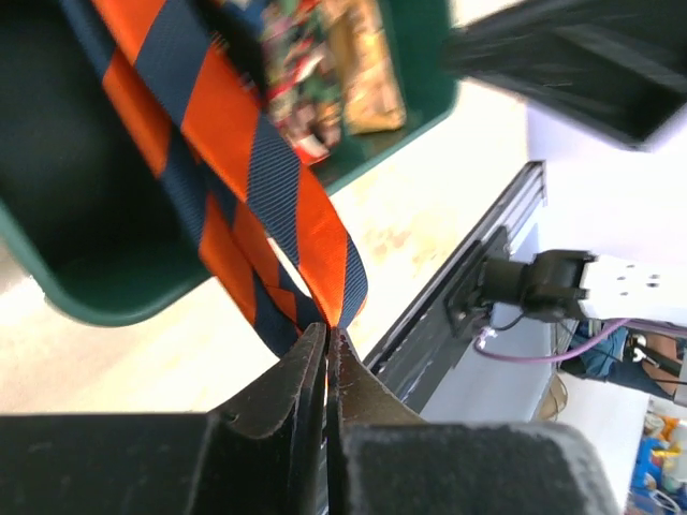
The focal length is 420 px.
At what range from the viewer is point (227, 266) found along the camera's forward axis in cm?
14.7

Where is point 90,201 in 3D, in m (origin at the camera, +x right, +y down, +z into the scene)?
(-0.103, -0.024, 0.164)

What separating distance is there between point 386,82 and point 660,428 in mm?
3018

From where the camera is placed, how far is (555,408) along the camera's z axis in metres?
2.30

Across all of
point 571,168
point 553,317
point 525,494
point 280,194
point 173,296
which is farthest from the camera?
point 571,168

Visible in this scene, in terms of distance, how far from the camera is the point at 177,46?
135 millimetres

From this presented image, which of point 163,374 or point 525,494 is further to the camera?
point 163,374

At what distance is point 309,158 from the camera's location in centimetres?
23.4

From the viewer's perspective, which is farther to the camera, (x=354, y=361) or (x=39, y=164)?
(x=39, y=164)

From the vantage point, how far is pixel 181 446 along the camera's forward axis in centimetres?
3.2

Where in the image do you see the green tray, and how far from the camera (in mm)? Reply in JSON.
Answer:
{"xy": [97, 306], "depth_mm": 150}

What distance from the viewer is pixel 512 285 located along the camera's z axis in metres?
0.56

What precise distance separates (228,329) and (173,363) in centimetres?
4.3

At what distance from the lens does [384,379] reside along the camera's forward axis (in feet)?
1.50

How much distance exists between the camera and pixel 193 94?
136 millimetres

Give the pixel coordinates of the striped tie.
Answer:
(215, 140)

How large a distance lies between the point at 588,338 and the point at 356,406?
1534mm

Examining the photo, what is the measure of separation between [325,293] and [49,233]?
0.11 m

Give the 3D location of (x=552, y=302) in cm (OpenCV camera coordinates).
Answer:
(24.5, 5.0, 50.5)
